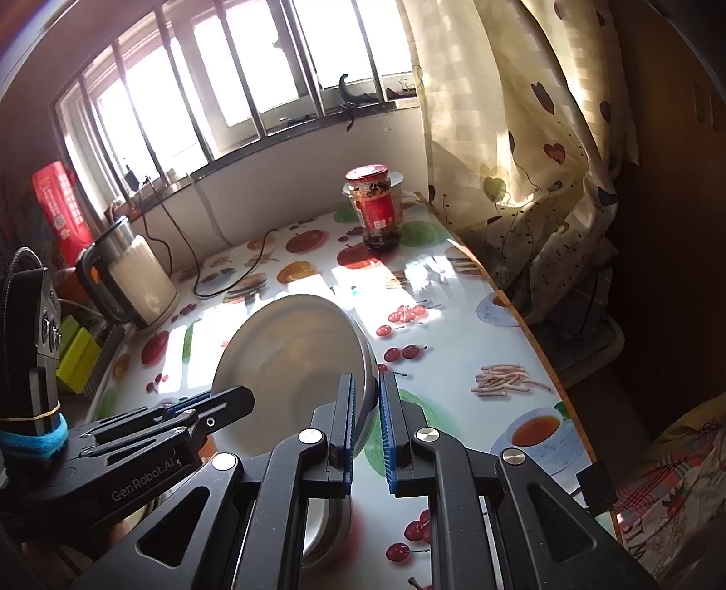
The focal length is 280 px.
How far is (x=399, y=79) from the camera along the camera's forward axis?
0.497 m

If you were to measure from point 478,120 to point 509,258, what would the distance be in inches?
10.50

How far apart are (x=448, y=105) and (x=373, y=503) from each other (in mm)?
599

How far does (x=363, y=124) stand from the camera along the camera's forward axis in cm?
52.4

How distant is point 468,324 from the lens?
0.308 meters

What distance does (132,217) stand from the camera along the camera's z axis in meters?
0.529

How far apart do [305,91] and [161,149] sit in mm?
388

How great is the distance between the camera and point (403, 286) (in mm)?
385

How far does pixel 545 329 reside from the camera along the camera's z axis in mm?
587

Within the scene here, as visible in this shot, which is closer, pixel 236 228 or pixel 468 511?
pixel 468 511

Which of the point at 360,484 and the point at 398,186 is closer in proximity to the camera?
the point at 360,484

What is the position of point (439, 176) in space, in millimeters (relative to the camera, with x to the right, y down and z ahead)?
(158, -273, 519)

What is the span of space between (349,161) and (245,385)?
568 millimetres

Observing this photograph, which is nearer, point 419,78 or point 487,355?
point 487,355

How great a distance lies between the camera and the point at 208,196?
56.6 cm

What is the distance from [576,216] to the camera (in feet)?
1.261

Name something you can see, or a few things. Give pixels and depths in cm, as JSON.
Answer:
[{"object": "kettle", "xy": [129, 277], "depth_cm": 41.0}]

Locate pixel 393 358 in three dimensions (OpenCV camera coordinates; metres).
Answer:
(0.034, 0.056, 0.304)
